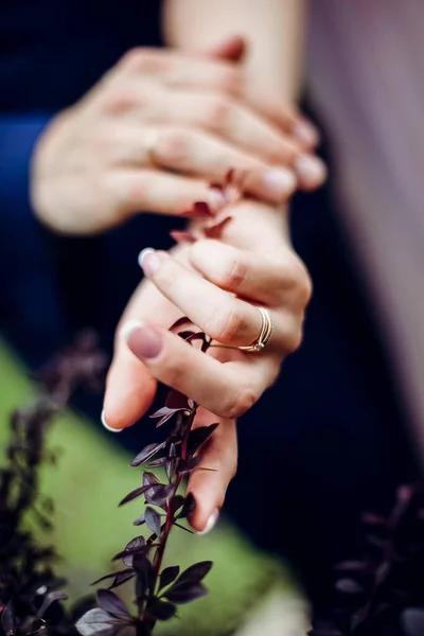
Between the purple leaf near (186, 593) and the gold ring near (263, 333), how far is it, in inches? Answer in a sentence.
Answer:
I'd say 5.6 inches.
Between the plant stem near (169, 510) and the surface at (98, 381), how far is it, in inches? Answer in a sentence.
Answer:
I'd say 8.4 inches.
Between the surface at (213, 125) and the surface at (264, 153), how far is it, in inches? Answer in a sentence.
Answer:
I'd say 1.7 inches.
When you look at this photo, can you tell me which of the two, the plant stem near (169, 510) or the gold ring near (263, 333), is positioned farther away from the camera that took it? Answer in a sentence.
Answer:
The gold ring is further.
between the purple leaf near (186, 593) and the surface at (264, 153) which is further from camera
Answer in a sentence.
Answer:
It's the surface at (264, 153).
